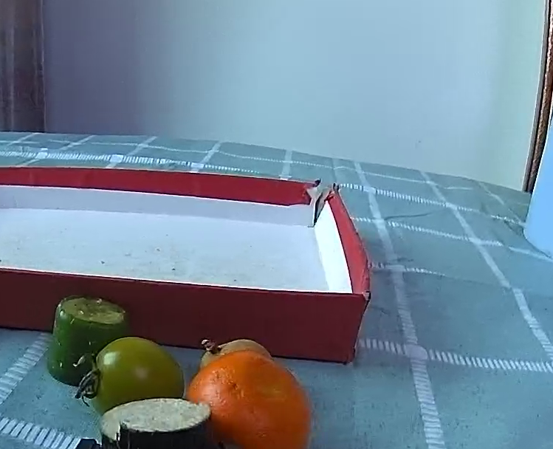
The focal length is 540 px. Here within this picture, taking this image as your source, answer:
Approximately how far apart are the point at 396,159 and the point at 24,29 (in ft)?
3.27

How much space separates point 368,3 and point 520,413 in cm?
103.4

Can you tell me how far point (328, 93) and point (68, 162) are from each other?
0.74m

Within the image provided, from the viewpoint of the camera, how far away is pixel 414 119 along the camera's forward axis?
113.3cm

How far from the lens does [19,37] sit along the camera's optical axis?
1.32 meters

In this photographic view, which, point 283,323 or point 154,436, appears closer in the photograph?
point 154,436

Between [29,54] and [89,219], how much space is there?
117.7 cm

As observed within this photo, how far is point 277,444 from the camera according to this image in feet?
0.49

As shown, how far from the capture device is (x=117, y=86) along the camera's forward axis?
1.33m

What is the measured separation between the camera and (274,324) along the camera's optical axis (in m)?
0.24

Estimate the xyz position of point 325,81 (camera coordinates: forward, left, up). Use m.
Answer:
(1.176, -0.115, 0.310)

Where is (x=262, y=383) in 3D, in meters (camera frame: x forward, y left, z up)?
(0.157, 0.003, -0.046)

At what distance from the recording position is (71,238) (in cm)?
35.0

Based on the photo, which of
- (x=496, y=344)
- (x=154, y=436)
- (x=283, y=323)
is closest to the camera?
(x=154, y=436)

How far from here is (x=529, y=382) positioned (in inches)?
10.11

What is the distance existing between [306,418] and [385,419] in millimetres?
68

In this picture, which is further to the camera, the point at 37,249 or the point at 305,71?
the point at 305,71

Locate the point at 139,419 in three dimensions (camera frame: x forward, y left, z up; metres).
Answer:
(0.125, 0.033, -0.047)

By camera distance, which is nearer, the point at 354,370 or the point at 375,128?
the point at 354,370

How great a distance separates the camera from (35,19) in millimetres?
1319

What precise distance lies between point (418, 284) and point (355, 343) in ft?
0.39

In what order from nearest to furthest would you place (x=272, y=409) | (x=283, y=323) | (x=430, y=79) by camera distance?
1. (x=272, y=409)
2. (x=283, y=323)
3. (x=430, y=79)

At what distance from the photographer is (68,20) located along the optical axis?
131.3cm
